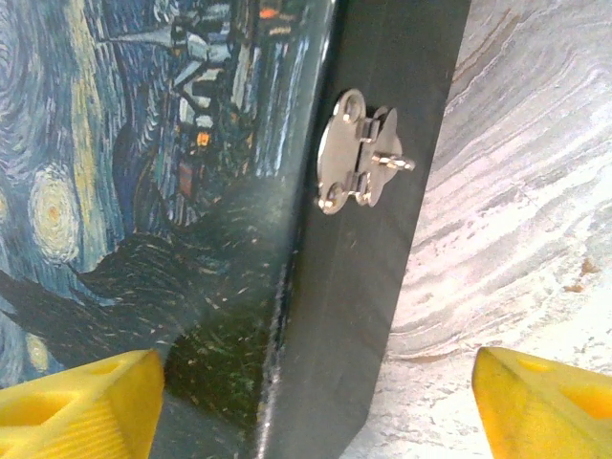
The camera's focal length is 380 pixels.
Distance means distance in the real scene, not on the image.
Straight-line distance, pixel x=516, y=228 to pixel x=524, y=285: 19 millimeters.
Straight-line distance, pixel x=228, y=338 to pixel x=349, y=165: 44 millimeters.
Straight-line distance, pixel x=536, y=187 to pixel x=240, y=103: 100 millimeters.
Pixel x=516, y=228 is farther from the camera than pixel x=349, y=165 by 49 millimeters.
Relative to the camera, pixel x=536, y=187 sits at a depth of 120 millimeters.
